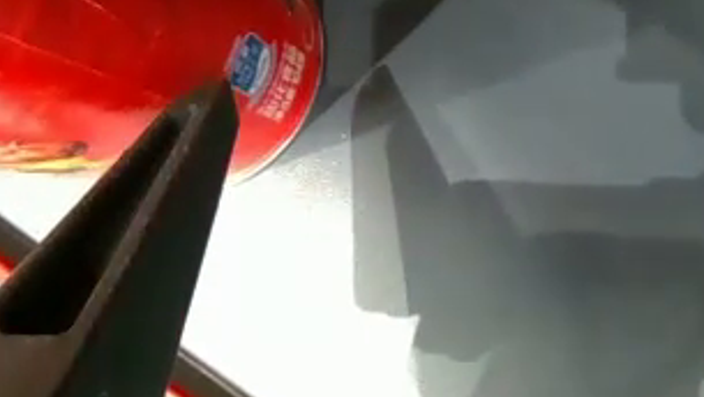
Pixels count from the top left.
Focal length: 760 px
How far into the scene is the point at 393,10, counting from the camera? Use centimeters. No need to be exact. Don't use digits. twenty centimetres
Estimate how far from the lens the point at 573,88 is. Use centimeters. No need to be exact. Don't use digits. eighteen centimetres
Where along the depth axis is the point at 582,301, counting from the camera? Use centimeters. No need to be exact. Don't use digits. eighteen centimetres
which of the point at 15,391 and the point at 414,47 does the camera see from farther away the point at 414,47
what is distance of the point at 33,285 to the camera
Use centimeters. No need to be exact. Don't use digits. nine centimetres
At what distance from the camera does the point at 86,31 appear? Use centimeters. No need to be exact. Don't use digits. eleven centimetres
Kindly provide the distance between the point at 86,31 and the point at 15,391. Use centimeters. No need to be exact. Don't use digits. five centimetres
